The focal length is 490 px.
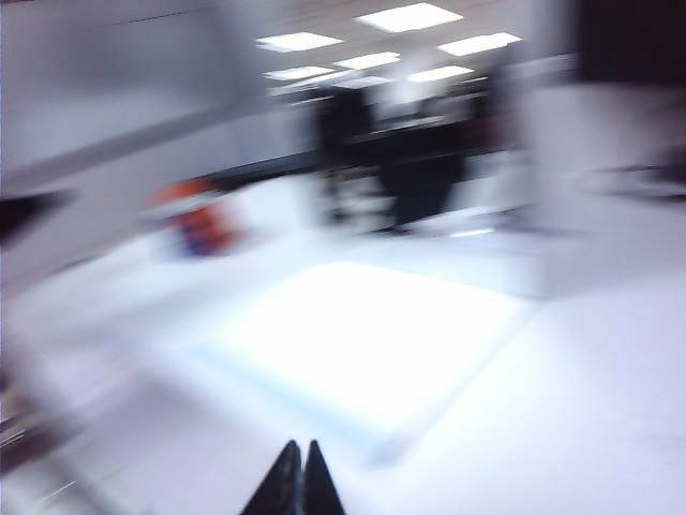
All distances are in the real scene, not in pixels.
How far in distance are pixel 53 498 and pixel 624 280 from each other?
1.210 ft

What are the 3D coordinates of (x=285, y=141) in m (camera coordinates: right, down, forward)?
(-0.133, -0.240, 1.019)

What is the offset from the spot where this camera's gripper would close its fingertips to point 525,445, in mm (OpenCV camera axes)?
(91, 51, 133)

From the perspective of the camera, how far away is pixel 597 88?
0.55 meters

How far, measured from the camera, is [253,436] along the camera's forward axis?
0.896 feet

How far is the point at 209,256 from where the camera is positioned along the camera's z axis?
1.762ft

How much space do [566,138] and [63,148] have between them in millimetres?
699

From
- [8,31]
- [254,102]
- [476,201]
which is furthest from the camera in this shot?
[254,102]

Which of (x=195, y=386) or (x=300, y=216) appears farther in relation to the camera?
(x=300, y=216)

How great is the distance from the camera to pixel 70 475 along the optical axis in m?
0.28

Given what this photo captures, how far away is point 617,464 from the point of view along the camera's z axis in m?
0.21

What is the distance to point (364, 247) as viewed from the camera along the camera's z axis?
46.7 cm

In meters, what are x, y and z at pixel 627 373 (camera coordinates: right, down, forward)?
(0.144, 0.061, 0.253)

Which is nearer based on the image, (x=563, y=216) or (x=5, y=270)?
(x=563, y=216)

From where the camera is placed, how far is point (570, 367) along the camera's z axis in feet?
0.87

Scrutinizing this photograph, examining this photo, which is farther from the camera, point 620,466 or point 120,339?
point 120,339

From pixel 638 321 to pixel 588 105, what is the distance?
1.209 feet

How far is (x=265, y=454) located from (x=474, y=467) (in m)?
0.11

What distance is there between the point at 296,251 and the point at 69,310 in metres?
0.23

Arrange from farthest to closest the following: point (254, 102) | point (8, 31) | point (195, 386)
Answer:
point (254, 102)
point (8, 31)
point (195, 386)

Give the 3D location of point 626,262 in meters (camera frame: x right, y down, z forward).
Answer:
(0.195, 0.004, 0.346)

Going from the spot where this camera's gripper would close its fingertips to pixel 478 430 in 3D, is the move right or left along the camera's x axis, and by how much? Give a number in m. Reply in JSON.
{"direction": "right", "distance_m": 0.073}

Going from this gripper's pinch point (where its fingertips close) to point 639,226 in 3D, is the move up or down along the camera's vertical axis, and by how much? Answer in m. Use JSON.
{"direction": "up", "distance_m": 0.060}

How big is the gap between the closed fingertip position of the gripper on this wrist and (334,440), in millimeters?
171

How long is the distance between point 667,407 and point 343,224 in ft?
1.12

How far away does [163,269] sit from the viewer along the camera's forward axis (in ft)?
1.74

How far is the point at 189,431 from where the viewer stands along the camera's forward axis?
0.948 feet
